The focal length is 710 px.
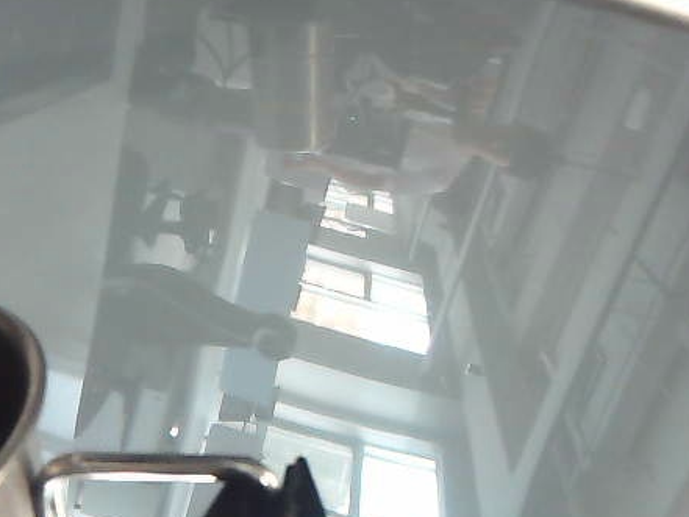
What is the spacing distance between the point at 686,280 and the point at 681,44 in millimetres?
118

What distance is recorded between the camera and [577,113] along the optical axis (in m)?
0.332

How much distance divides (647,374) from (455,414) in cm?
10.5

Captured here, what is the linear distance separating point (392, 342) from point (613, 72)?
0.178 metres

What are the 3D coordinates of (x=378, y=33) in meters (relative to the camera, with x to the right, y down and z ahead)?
(0.016, -0.104, 0.324)

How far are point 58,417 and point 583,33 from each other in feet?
1.172

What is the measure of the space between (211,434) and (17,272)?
0.143 metres

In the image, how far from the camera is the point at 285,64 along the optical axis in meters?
0.333

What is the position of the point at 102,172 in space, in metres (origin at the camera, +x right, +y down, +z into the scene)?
(-0.124, -0.044, 0.363)

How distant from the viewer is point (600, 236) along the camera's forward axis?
358 millimetres

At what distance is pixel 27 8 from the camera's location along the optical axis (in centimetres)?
33.1

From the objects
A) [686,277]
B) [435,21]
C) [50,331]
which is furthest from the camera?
[50,331]

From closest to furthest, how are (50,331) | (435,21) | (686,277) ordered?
(435,21) → (686,277) → (50,331)

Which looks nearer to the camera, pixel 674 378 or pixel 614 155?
pixel 614 155

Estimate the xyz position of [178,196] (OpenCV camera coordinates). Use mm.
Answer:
(-86, -32, 366)

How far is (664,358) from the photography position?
0.382 metres

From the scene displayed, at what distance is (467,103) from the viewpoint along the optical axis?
33.4cm

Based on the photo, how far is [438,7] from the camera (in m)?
0.316

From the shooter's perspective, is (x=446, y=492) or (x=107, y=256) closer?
(x=107, y=256)

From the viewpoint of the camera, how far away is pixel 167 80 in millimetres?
341

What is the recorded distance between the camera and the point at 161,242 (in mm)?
378

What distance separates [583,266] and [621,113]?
0.263ft

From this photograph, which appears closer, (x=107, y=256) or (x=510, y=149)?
(x=510, y=149)
